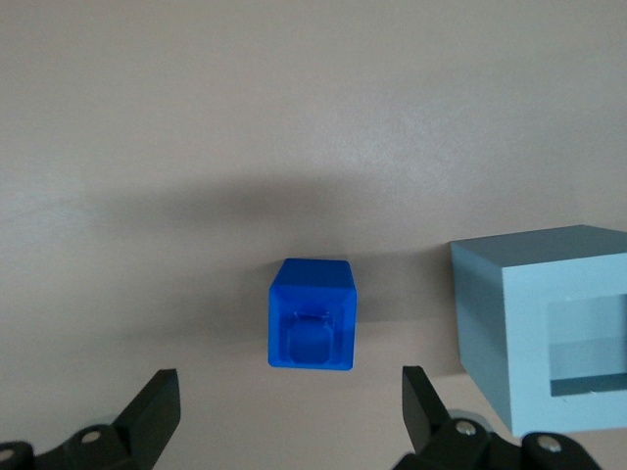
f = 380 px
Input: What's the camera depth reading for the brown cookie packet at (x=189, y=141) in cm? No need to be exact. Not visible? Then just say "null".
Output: null
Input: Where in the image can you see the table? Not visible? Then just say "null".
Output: (x=196, y=117)
